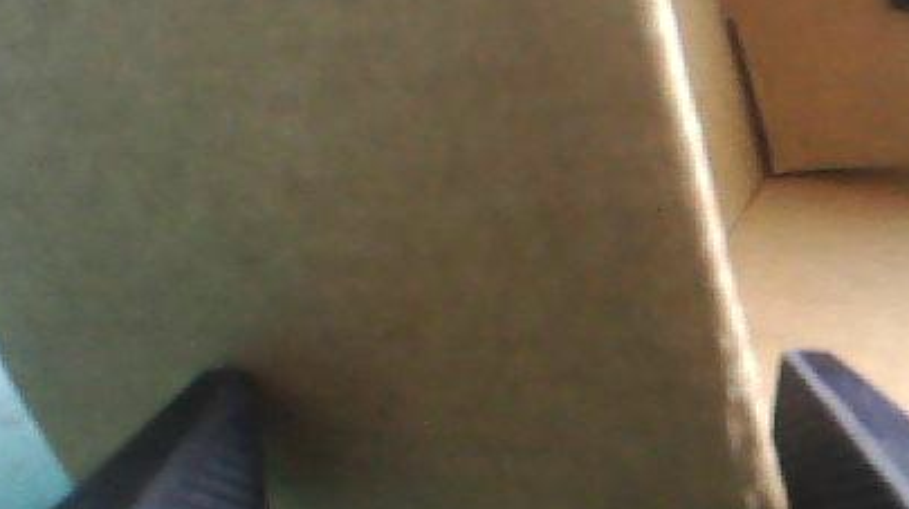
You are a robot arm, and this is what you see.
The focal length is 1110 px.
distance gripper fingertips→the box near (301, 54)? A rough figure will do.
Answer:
About 0.05 m
